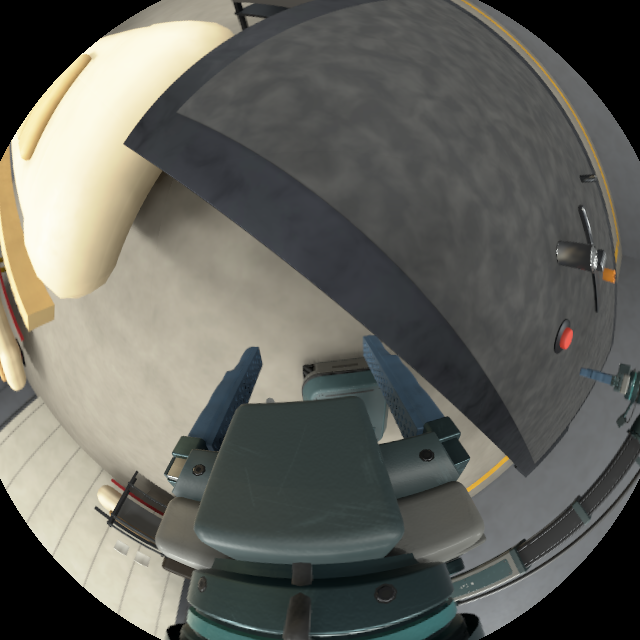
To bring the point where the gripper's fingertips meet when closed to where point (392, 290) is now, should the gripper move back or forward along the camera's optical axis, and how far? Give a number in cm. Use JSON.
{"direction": "forward", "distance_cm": 7.8}

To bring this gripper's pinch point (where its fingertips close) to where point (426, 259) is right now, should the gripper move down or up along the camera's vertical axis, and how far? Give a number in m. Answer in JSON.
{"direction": "up", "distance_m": 0.097}

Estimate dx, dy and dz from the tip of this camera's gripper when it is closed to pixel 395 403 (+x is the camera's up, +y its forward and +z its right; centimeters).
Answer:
(-1.7, -7.1, 4.4)

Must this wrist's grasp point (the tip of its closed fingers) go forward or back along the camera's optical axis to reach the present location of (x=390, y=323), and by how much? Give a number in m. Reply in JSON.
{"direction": "forward", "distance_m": 0.090}

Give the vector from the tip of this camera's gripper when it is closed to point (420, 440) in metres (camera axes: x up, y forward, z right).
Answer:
(-0.012, -0.113, 0.037)

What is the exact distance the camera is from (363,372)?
1050 mm

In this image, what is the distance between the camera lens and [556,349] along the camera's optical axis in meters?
0.29

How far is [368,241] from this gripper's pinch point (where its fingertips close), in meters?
0.14

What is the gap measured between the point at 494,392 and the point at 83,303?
2.49 m

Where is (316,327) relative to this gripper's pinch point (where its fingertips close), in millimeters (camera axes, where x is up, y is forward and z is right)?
(-17, 1010, -13)

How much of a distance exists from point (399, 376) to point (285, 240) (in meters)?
0.18

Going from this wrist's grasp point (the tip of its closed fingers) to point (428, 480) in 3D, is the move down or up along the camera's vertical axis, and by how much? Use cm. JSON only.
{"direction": "down", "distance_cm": 1.7}

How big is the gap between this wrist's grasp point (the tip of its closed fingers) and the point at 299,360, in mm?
1094

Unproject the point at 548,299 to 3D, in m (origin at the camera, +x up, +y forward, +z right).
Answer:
(0.041, 0.255, 0.459)

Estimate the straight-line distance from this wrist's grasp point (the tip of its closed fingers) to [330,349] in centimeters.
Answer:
106.6

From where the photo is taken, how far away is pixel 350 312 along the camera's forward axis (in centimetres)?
25.1

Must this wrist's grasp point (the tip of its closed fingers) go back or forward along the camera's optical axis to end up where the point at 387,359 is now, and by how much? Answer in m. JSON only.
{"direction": "back", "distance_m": 0.043}

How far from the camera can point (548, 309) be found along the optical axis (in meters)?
0.26

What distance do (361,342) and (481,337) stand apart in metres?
0.95

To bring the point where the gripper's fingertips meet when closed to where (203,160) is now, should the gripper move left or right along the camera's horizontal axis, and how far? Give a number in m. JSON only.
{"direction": "left", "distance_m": 0.135}
